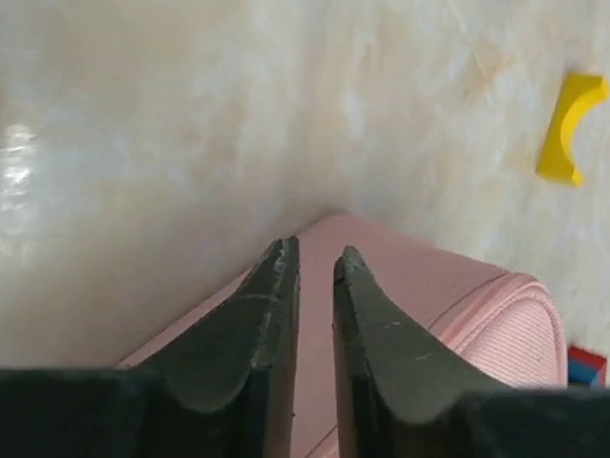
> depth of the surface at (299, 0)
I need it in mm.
245 mm
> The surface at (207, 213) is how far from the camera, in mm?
239 mm
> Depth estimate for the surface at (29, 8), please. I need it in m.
0.173 m
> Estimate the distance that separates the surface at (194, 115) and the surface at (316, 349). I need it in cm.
8.9 cm
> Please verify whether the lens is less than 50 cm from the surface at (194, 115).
Yes
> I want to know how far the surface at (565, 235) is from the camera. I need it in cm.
52.1 cm
